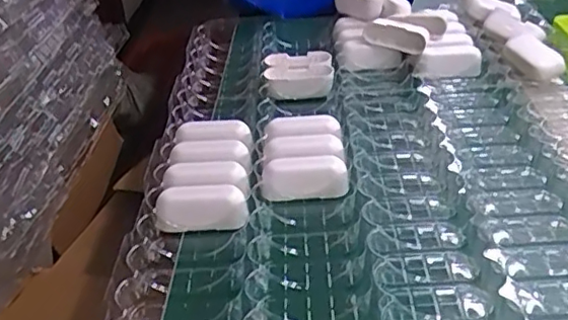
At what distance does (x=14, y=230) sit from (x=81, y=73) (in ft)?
1.21

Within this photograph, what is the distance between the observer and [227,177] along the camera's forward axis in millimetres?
449

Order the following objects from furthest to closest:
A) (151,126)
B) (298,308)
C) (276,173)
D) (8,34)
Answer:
(151,126) > (8,34) > (276,173) > (298,308)

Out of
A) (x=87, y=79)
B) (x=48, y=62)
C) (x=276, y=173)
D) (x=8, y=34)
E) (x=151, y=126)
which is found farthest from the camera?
(x=151, y=126)

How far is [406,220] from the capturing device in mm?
422

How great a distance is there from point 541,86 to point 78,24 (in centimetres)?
84.9

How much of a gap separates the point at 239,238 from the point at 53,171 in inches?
26.46

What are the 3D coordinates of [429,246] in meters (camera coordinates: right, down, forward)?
(0.097, 0.058, 0.402)

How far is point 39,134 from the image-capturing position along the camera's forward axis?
985 mm

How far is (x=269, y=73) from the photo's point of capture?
58.2cm

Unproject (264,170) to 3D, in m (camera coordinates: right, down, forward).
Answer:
(-0.015, 0.008, 0.458)

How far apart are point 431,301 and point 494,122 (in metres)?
0.24

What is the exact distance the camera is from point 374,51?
2.072 feet

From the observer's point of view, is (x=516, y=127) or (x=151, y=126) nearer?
(x=516, y=127)

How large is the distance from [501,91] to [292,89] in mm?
193

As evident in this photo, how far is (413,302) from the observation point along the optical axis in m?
0.36

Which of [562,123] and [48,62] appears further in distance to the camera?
[48,62]

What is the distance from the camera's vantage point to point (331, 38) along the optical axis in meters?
0.67

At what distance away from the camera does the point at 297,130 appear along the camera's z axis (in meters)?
0.49

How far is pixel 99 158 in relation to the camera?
1.37 m

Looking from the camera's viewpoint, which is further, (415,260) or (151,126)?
(151,126)

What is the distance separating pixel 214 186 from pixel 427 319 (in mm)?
172

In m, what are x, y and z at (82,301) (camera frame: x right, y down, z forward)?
(-0.273, 0.192, 0.820)
